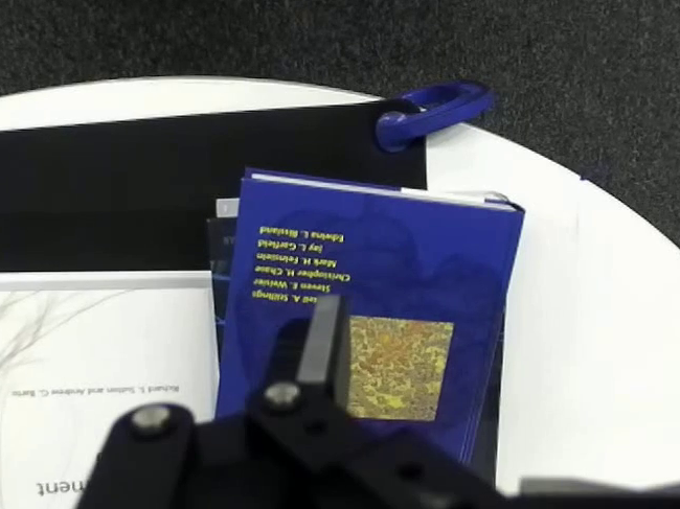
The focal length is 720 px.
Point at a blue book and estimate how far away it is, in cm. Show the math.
Position in the image: (400, 249)
Edge pixels: (229, 282), (500, 333)
Span in the image = sqrt((500 - 229)**2 + (333 - 282)**2) = 276 px
Physical span ~ 18.3 cm
Distance = focal length * physical span / span in the image = 720 * 18.3 / 276 = 47.7 cm
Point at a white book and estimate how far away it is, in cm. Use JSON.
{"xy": [70, 348], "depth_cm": 48.6}
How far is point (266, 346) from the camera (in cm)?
46.1
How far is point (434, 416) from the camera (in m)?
0.50
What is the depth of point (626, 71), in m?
1.30
